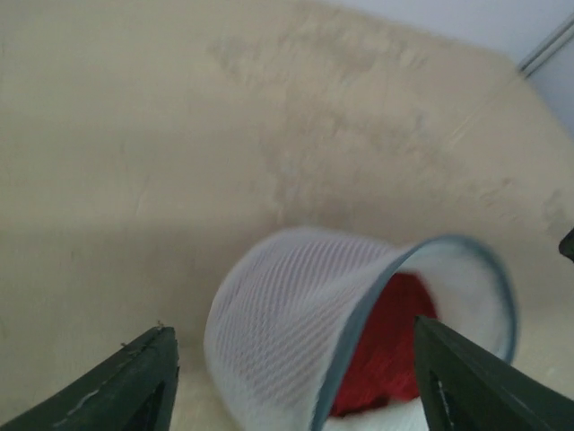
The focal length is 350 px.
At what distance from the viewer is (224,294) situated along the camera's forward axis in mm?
216

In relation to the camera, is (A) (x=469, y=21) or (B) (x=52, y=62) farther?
(A) (x=469, y=21)

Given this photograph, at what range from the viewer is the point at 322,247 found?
0.19 meters

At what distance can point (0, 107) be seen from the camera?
0.865ft

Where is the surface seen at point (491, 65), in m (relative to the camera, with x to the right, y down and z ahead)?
(0.398, -0.294, 0.677)

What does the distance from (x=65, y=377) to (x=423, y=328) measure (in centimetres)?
20.5

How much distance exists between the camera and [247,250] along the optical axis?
0.28 m

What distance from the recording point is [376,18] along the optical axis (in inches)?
23.24

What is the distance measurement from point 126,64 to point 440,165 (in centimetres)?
37.2

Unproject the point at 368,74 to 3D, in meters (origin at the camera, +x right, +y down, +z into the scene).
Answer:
(0.111, -0.197, 0.486)

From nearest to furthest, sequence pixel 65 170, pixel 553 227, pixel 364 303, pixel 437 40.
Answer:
1. pixel 364 303
2. pixel 65 170
3. pixel 553 227
4. pixel 437 40

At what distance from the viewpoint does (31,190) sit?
0.24 metres

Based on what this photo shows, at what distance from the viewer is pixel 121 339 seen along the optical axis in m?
0.22

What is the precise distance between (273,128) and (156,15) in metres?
0.19

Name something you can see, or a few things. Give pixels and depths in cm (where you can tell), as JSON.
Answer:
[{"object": "bag", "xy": [287, 342], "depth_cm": 15.5}, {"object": "bra", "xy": [387, 346]}]

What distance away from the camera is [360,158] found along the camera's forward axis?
15.27 inches

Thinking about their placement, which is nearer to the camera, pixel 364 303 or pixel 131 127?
pixel 364 303

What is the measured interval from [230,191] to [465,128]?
1.275ft
